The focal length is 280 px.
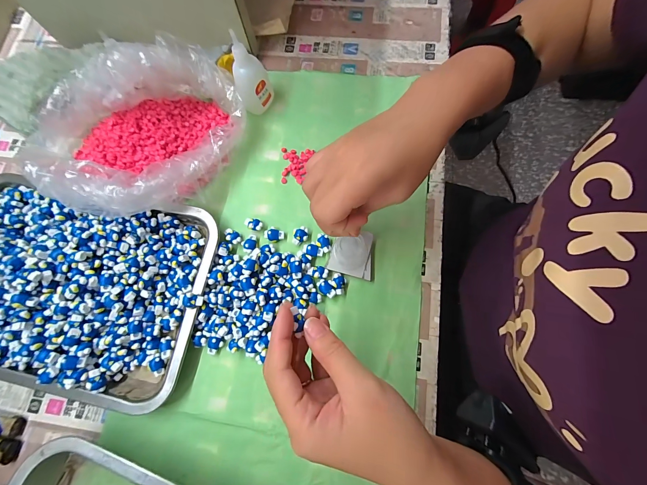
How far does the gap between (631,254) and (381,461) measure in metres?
0.178

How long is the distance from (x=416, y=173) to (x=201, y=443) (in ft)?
1.046

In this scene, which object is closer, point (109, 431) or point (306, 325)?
point (306, 325)

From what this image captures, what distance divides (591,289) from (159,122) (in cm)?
43.2

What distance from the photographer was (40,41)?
0.414 metres

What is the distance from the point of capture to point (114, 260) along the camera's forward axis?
0.294 meters

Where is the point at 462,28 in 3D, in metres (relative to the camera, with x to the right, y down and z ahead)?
(0.597, -0.920, 1.191)

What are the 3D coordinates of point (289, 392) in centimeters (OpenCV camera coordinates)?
(-2.1, 9.1, 16.8)

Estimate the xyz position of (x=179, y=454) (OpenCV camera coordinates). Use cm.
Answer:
(-14.1, 20.7, 27.1)

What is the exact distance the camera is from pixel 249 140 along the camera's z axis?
35.1cm

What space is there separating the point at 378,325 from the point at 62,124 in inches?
17.17

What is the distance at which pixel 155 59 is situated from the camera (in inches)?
11.43

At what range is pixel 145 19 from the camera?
34.5cm

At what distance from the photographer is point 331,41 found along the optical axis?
38.6 centimetres

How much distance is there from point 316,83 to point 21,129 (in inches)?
15.50

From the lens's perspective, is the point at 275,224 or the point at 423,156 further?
the point at 275,224

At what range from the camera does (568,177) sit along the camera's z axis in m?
0.180

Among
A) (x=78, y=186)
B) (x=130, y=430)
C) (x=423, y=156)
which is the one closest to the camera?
(x=423, y=156)

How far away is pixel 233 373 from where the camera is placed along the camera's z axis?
0.286 meters

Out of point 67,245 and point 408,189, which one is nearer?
point 408,189

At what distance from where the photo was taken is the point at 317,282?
0.296 meters

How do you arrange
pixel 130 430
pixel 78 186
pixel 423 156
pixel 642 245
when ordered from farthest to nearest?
pixel 130 430 → pixel 78 186 → pixel 423 156 → pixel 642 245

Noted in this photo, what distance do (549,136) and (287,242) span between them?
126.3 centimetres
